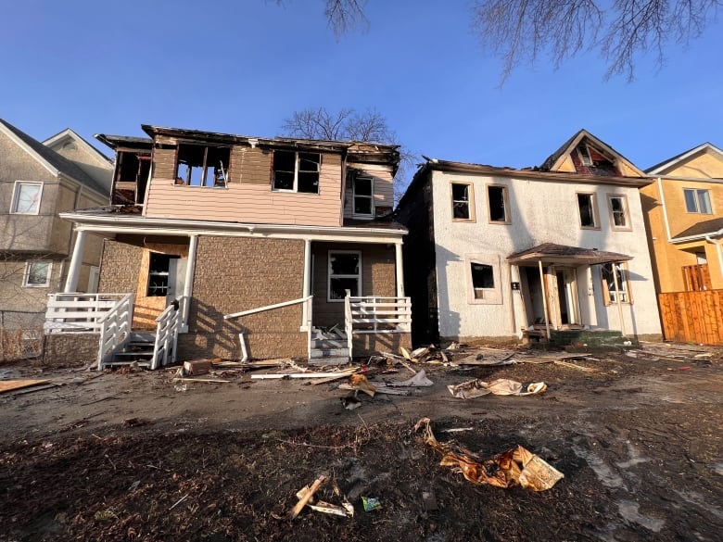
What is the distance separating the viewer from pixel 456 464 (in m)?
2.83

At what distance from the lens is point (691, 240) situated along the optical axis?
13141 mm

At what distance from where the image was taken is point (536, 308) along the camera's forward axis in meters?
11.8

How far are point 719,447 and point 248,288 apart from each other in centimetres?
936

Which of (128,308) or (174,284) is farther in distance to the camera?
(174,284)

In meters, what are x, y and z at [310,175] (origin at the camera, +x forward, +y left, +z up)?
(10.80, 1.84, 3.41)

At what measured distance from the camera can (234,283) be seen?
8984 mm

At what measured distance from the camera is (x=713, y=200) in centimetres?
1477

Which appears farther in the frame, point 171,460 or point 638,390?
point 638,390

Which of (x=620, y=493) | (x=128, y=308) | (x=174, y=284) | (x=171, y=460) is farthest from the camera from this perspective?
(x=174, y=284)

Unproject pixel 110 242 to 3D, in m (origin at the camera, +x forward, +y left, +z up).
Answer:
(10.20, 8.46, 0.97)

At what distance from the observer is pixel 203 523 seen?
209cm

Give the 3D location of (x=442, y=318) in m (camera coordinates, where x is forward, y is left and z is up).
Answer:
(10.78, -2.89, -1.69)

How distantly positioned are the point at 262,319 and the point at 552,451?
24.5 ft

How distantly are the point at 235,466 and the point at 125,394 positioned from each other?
3981 millimetres

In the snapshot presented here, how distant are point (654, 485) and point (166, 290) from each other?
12.2 metres

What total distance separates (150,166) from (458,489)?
12.1m

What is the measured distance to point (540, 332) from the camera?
34.7ft

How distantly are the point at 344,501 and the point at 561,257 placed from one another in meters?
11.0

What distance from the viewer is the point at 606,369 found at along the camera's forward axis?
24.6 feet

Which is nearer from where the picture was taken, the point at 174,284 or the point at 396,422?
the point at 396,422

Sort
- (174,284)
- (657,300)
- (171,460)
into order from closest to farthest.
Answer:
(171,460)
(174,284)
(657,300)

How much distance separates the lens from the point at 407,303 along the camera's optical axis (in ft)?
29.7
